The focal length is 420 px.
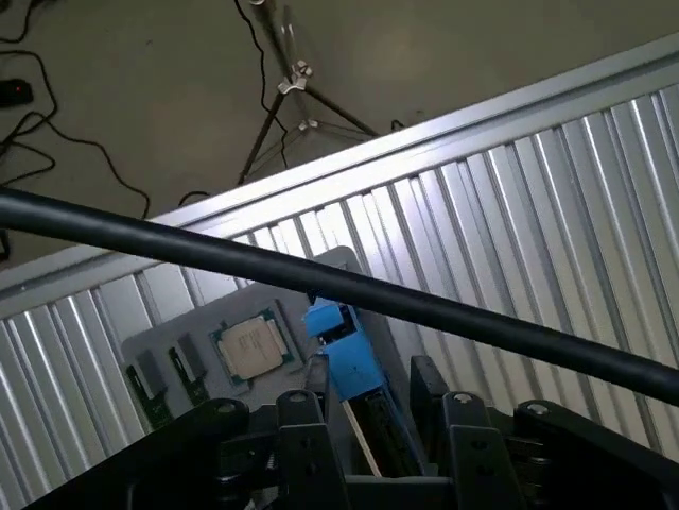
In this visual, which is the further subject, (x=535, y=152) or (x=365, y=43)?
(x=365, y=43)

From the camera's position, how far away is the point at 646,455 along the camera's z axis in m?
0.083

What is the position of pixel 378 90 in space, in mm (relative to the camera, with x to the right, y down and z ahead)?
(112, -484, 1193)

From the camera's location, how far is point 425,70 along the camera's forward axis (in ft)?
3.903

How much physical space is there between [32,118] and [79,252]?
3.836ft

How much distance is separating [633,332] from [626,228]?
84mm

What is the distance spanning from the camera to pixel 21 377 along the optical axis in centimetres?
34.9

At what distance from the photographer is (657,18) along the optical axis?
1161mm

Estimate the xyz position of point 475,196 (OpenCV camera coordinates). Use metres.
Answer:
(0.111, -0.051, 0.337)

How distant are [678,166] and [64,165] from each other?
1.399m

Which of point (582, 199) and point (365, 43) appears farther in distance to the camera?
point (365, 43)

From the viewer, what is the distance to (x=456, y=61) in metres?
1.187

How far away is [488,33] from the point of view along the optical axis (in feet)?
3.885

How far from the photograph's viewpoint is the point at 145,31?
1.191 meters

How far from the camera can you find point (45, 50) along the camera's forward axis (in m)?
1.198

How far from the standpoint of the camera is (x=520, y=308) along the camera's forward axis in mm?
338

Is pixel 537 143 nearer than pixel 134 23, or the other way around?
pixel 537 143

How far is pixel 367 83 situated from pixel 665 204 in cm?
99.4

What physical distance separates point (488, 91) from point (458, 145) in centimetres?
99.2

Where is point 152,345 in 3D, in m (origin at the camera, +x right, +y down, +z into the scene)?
(-0.152, 0.070, 0.338)

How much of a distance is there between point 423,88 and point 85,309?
1.096 m
